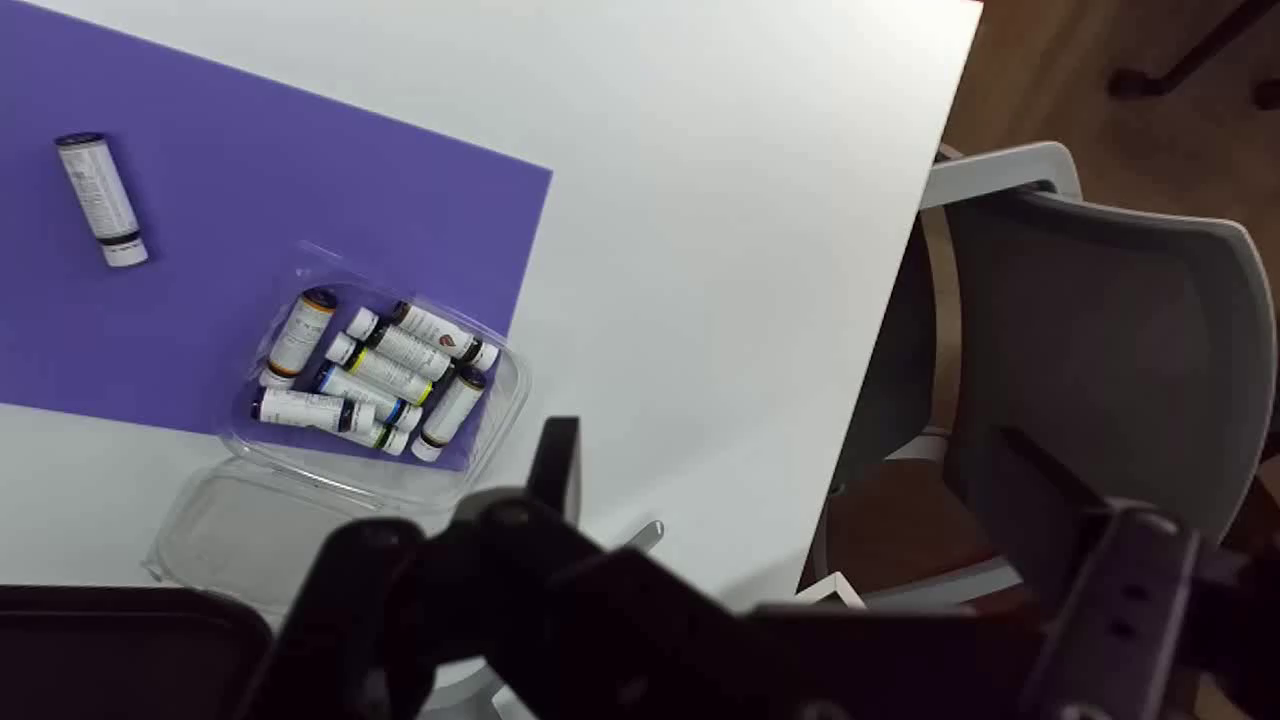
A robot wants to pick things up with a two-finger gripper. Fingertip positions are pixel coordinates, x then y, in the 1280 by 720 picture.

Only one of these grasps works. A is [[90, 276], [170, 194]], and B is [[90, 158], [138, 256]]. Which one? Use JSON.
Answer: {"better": "A", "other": "too_narrow"}

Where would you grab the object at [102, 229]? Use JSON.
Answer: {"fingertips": [[72, 204], [149, 192]]}

